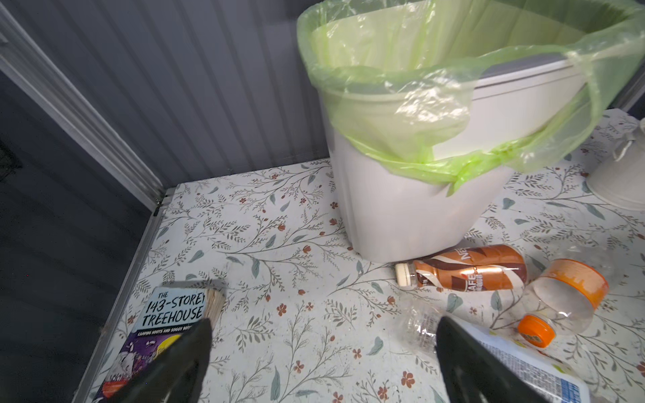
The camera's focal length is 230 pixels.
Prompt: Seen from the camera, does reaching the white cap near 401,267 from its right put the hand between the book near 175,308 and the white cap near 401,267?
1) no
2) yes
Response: 1) no

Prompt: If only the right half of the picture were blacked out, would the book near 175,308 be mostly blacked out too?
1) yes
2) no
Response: 2) no

